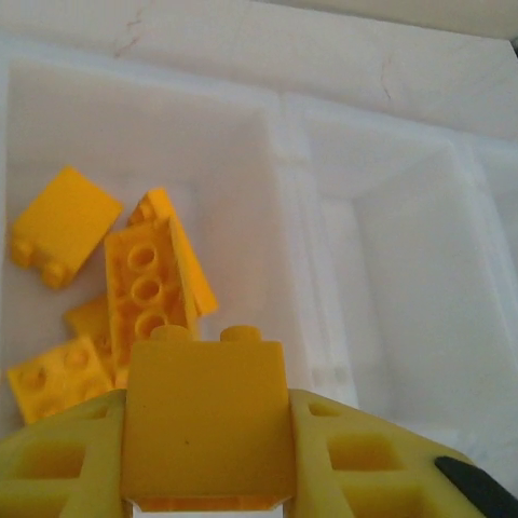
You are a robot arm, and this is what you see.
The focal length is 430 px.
For the yellow brick near x=207, y=436 to get to the yellow lego near x=58, y=231, it must be dragged across the image to the left.
For the yellow brick near x=207, y=436 versus the yellow lego near x=58, y=231 in the camera frame, the vertical direction is down.
the depth move for the yellow brick near x=207, y=436 to reach the yellow lego near x=58, y=231, relative to the camera, is farther
